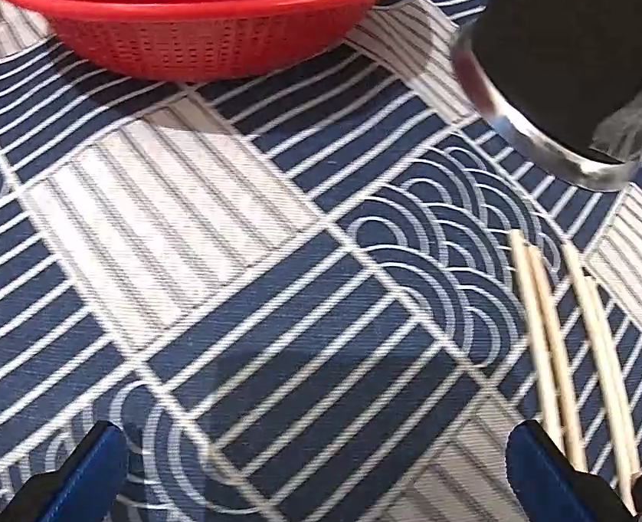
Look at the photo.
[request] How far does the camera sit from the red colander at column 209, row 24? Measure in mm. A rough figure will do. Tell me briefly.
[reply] About 119 millimetres.
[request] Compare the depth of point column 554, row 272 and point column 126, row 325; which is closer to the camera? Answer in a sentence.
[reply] Point column 126, row 325 sits closer.
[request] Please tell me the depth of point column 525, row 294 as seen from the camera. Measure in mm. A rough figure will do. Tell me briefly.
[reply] Roughly 154 millimetres from the viewpoint.
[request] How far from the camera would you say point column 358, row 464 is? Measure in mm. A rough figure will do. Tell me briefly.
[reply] Close to 121 millimetres.
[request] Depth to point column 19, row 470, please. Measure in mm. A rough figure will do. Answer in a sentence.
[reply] Point column 19, row 470 sits about 101 millimetres away.
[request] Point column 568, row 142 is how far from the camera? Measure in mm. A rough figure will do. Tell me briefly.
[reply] About 177 millimetres.
